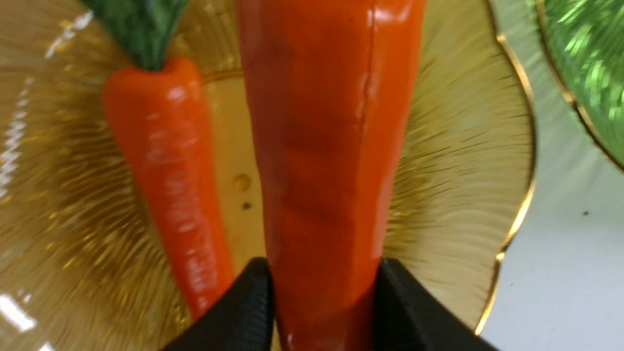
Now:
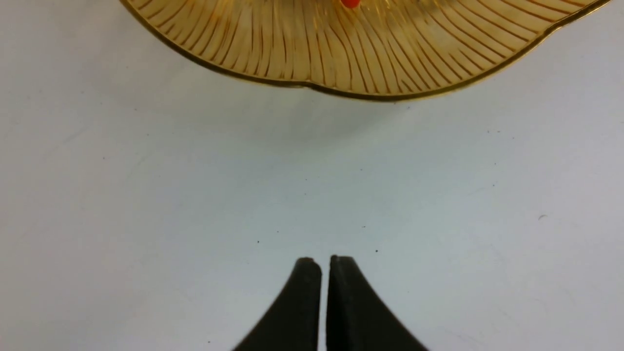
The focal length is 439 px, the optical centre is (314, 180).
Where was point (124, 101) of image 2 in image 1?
out of view
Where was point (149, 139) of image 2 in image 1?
out of view
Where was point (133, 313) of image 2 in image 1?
out of view
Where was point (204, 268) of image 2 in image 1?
out of view
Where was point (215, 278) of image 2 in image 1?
out of view
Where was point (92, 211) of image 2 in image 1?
out of view
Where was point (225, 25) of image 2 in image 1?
out of view
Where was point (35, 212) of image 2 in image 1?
out of view
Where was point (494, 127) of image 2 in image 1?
out of view
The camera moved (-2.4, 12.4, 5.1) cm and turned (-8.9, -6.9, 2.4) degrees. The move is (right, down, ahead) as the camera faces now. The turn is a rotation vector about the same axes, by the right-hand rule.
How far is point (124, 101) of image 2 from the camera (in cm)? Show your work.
Match in image 1: out of view, so can't triangulate
Estimated depth ~ 21.4 cm
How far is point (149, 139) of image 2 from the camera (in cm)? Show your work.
Match in image 1: out of view, so can't triangulate
Estimated depth ~ 22.1 cm
